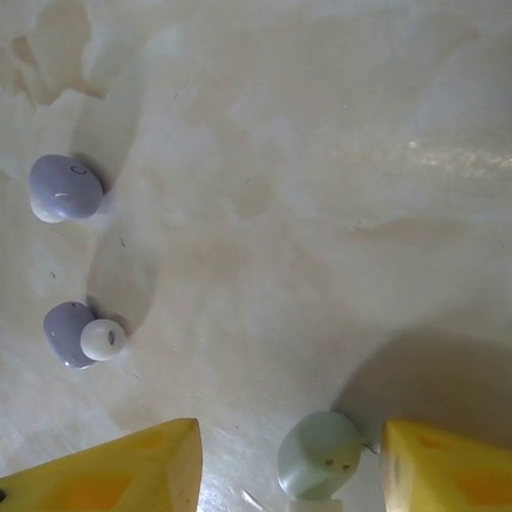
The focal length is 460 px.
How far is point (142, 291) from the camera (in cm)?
13.3
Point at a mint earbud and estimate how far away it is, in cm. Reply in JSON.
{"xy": [318, 452], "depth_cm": 9.4}
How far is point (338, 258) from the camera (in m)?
0.094
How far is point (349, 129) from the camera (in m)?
0.087
